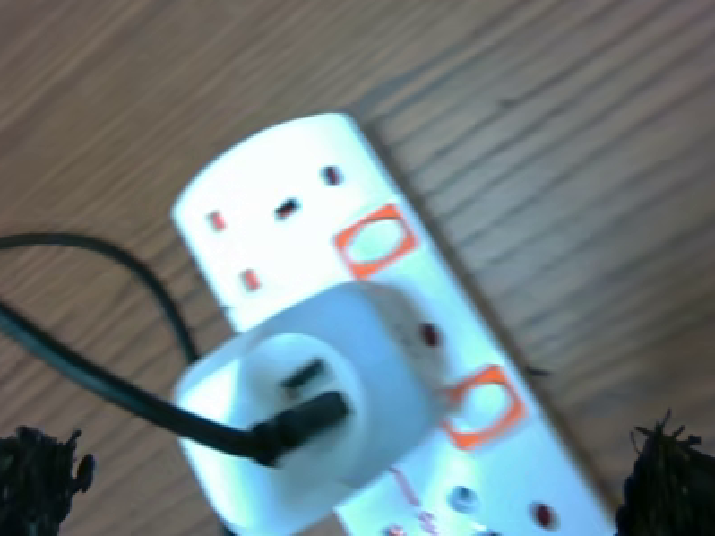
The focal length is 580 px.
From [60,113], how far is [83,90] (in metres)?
0.015

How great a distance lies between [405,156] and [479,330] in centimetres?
6.2

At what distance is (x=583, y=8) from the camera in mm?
169

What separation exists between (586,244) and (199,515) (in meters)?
0.166

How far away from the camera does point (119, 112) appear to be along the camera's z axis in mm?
229

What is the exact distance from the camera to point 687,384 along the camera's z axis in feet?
0.529

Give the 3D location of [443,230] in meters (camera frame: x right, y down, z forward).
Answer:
(0.027, -0.012, 0.185)

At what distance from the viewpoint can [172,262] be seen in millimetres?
221

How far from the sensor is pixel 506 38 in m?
0.177

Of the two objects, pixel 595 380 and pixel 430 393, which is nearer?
pixel 430 393

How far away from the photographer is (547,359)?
6.85 inches

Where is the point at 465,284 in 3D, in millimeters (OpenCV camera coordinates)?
(34, 5, 183)

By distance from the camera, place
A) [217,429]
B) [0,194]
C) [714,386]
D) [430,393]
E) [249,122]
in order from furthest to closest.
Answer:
[0,194]
[249,122]
[714,386]
[430,393]
[217,429]

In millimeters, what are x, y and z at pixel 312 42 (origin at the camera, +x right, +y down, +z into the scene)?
(-16, -79, 200)

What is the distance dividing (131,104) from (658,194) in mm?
191

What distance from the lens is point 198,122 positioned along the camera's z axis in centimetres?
21.6

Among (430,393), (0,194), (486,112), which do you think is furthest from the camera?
(0,194)

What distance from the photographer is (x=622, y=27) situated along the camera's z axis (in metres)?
0.166

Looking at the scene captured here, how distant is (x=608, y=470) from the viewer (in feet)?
0.553

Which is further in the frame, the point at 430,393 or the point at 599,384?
the point at 599,384

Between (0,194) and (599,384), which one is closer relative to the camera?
(599,384)

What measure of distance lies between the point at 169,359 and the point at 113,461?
5.0 centimetres

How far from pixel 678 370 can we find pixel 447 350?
0.212ft
